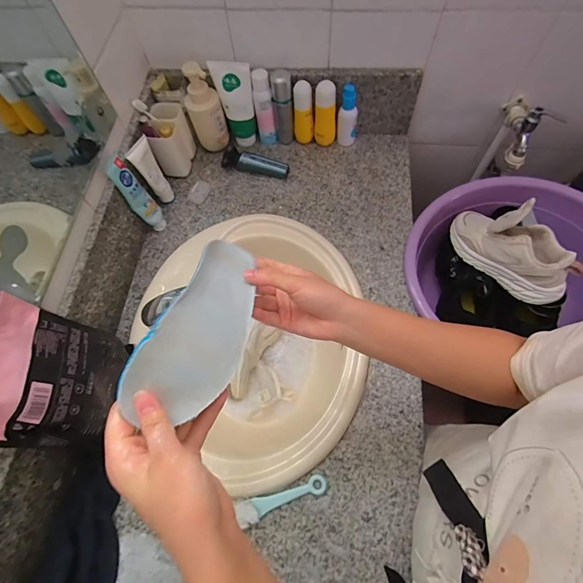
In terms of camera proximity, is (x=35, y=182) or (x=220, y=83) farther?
(x=35, y=182)

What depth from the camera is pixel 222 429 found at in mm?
721

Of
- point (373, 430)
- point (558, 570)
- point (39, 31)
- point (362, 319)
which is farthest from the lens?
point (39, 31)

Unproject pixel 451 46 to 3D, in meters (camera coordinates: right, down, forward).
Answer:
(0.319, -0.489, 0.691)

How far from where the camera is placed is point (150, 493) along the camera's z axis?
0.730 ft

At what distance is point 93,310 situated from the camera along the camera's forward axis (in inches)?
24.45

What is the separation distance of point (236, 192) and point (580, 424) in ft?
2.433

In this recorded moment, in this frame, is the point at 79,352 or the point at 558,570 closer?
the point at 558,570

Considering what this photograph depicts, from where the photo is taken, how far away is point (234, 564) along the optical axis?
0.734 ft

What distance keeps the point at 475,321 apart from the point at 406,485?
1.165ft

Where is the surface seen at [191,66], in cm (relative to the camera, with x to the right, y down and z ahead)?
(-20.4, -45.9, 70.7)

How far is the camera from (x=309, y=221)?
0.776 meters

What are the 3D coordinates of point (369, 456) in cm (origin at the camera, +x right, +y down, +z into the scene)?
(13.0, 27.7, 57.9)

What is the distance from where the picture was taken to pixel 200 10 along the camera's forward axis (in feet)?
2.220

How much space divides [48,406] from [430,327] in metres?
0.506

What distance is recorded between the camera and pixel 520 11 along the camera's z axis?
0.594 meters

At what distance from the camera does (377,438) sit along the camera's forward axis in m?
0.589

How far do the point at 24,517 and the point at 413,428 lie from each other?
0.610 metres

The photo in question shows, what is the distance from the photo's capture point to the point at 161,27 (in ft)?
2.316

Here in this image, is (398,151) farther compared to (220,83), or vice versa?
(398,151)

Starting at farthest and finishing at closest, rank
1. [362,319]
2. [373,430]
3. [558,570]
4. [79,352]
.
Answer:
[373,430]
[79,352]
[362,319]
[558,570]

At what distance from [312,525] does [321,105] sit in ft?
2.651

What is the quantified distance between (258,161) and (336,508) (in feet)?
2.346
